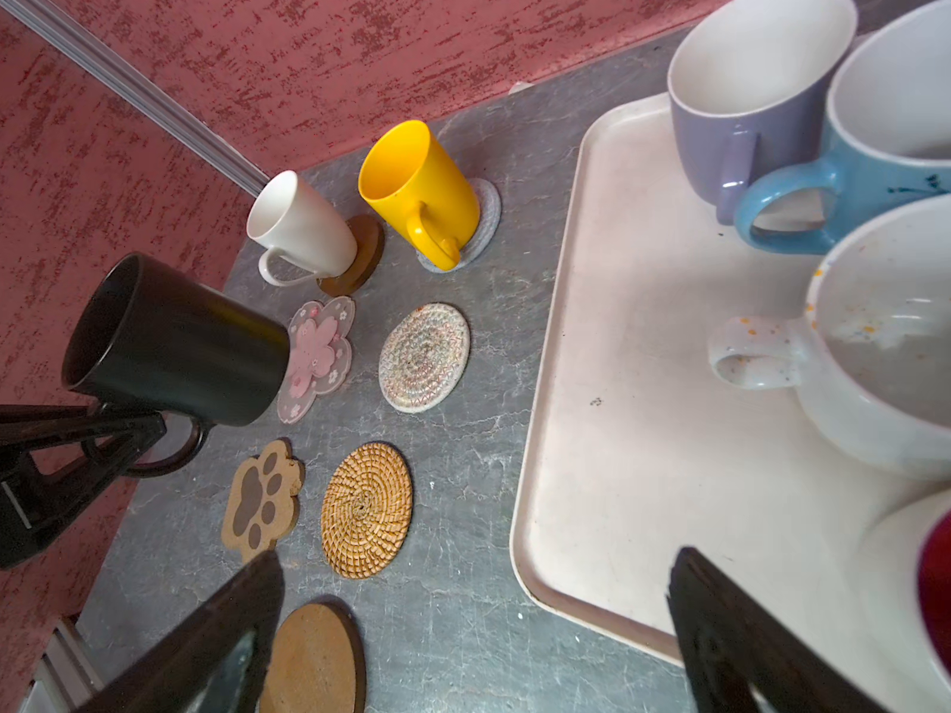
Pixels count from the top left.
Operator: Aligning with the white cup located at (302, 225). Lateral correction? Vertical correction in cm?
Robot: The move is 17.3 cm to the left and 0.3 cm up.
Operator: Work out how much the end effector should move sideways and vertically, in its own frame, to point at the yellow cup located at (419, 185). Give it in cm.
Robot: The sideways and vertical offset from the gripper's axis to the yellow cup located at (419, 185) is 3.8 cm to the left and 4.9 cm up.
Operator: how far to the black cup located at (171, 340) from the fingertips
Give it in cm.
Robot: I estimate 22.5 cm.
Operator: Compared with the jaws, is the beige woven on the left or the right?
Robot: Left, judging by the image.
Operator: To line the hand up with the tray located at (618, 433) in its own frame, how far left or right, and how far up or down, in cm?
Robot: To line the gripper up with the tray located at (618, 433) in its own frame, it should move 10.3 cm to the right and 8.4 cm down.
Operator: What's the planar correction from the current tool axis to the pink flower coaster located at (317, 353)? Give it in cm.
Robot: To line the gripper up with the pink flower coaster located at (317, 353) in its own frame, it should move 17.9 cm to the left and 13.7 cm down.
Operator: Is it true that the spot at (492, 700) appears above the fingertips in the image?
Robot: No.
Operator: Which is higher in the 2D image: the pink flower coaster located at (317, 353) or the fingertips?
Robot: The pink flower coaster located at (317, 353) is higher in the 2D image.
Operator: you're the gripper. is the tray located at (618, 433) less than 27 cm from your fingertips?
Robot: Yes
